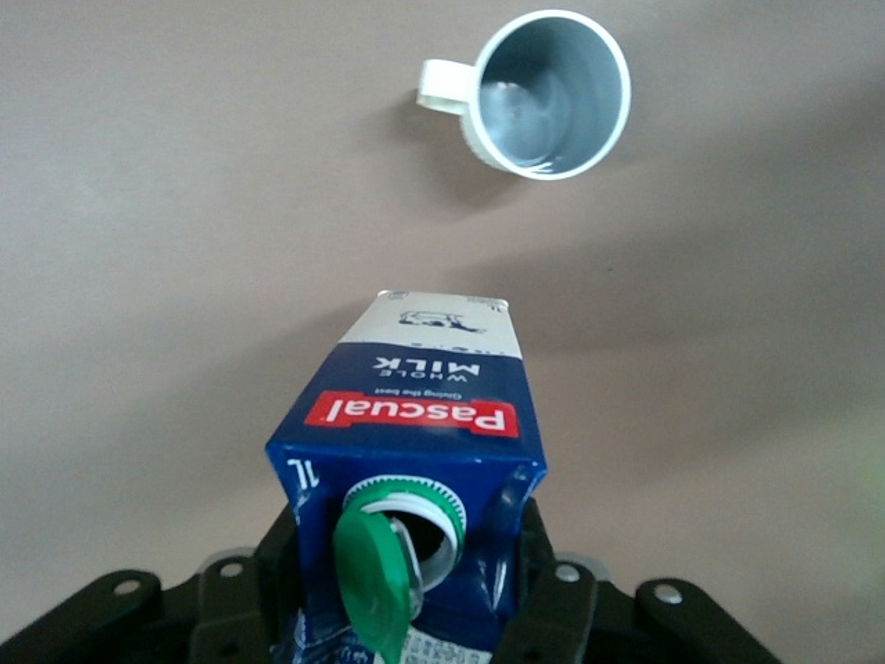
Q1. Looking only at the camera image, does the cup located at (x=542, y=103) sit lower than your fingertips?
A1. No

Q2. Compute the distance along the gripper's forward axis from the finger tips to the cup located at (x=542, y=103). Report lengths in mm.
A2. 218 mm

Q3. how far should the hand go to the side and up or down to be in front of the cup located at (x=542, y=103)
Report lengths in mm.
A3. Right by 75 mm, then up by 204 mm

